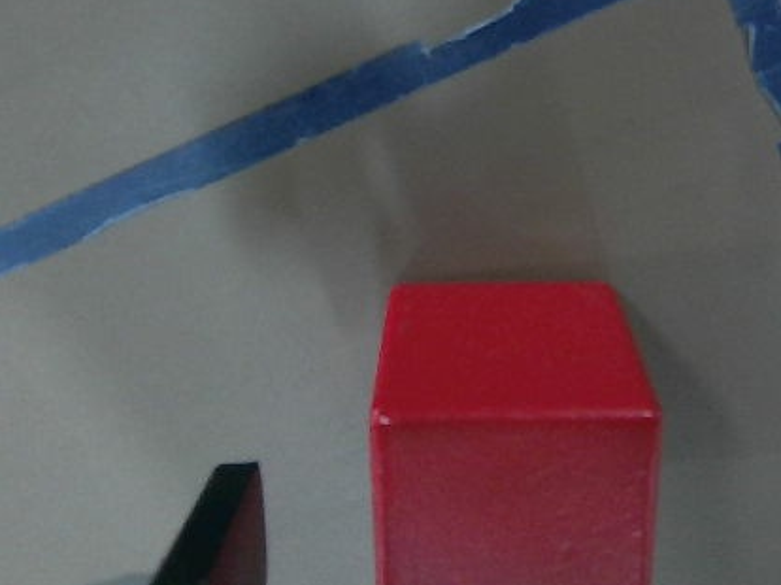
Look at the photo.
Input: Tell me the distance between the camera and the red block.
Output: 14.6 centimetres
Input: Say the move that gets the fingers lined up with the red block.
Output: 0.2 centimetres to the left and 1.8 centimetres up
